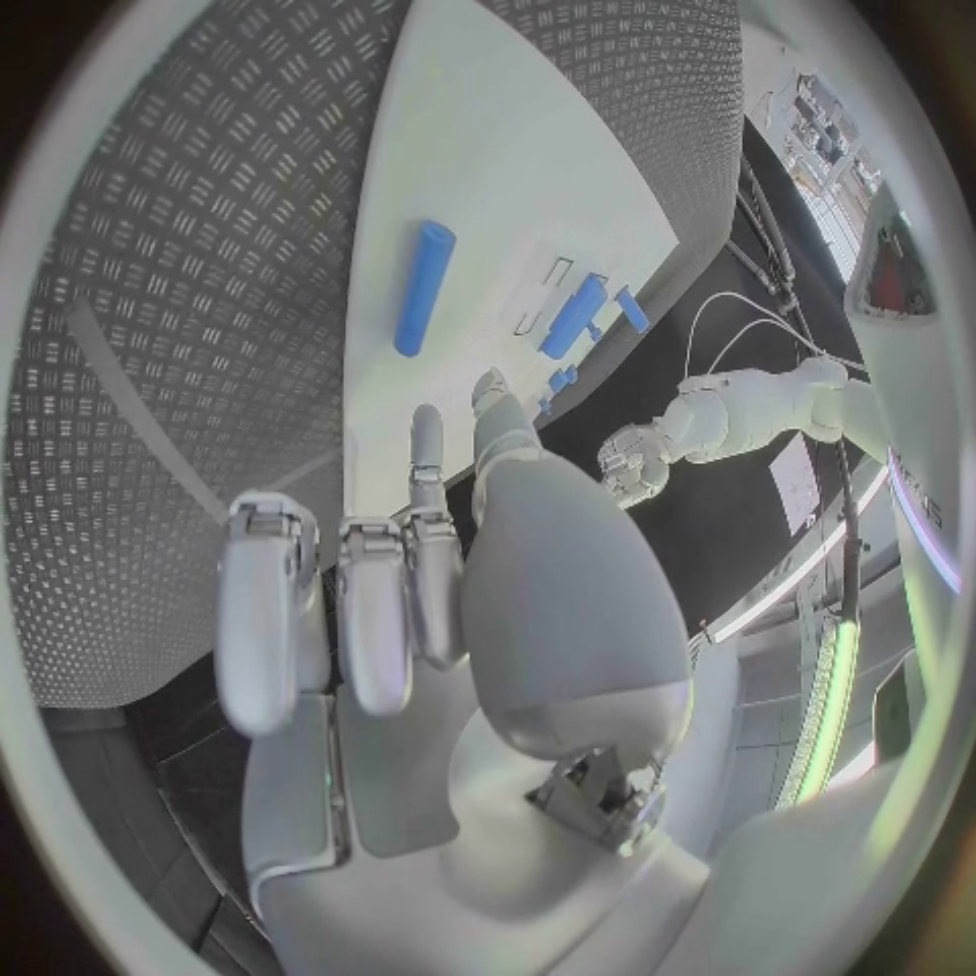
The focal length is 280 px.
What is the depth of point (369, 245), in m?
0.083
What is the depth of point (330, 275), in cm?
8.6
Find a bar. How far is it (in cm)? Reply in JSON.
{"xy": [423, 285], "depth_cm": 9.8}
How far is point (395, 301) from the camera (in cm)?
11.2
